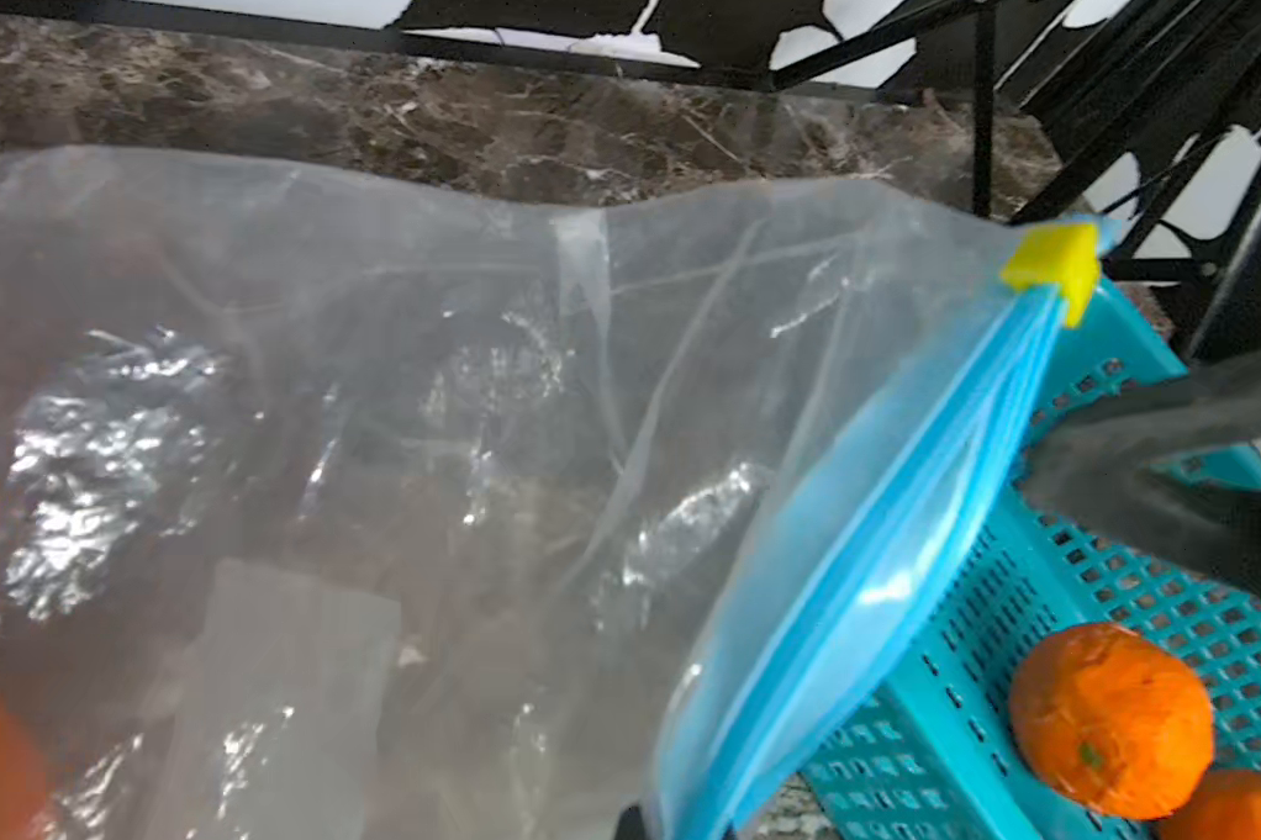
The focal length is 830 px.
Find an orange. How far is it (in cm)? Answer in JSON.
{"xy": [1109, 708], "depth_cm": 31.9}
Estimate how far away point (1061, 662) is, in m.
0.336
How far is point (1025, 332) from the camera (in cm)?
10.2
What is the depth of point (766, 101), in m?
0.531
